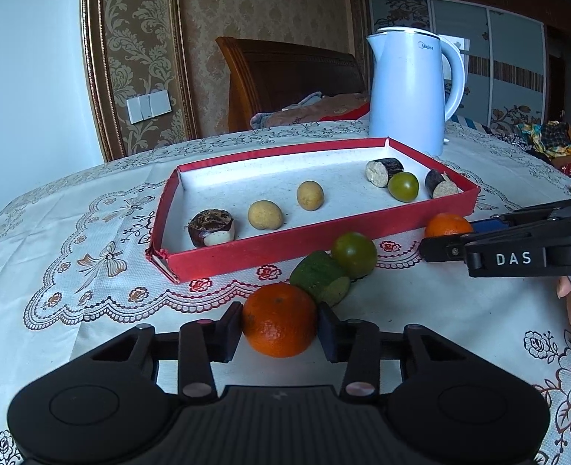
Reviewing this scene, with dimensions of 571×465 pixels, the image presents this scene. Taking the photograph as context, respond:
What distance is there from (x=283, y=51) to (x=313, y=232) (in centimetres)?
154.5

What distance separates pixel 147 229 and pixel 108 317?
0.124 metres

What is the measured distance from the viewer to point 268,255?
207 mm

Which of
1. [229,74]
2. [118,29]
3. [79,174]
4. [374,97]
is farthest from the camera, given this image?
[229,74]

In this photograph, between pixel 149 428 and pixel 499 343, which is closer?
pixel 149 428

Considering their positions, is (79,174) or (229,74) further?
(229,74)

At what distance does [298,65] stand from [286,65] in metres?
0.154

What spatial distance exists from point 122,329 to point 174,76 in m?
1.016

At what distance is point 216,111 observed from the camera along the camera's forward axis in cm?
116.1

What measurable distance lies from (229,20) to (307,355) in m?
1.446

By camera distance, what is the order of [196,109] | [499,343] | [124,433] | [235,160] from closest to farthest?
[124,433]
[499,343]
[235,160]
[196,109]

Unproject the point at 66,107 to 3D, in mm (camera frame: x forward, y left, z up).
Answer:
(600, 679, 400)

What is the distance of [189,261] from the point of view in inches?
7.35

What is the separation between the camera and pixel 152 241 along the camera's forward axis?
195 mm

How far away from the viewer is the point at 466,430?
38 mm

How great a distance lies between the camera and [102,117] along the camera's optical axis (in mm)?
681

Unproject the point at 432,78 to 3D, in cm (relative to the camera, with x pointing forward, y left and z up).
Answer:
(37.5, -25.3, 26.5)

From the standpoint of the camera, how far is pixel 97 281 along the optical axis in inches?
8.00

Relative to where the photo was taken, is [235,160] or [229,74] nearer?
[235,160]

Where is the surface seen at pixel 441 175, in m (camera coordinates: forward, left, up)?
(0.271, -0.174, 0.064)

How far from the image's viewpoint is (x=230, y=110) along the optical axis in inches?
46.97

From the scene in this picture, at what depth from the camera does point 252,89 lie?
3.743ft

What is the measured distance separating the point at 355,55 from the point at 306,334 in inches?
116.94
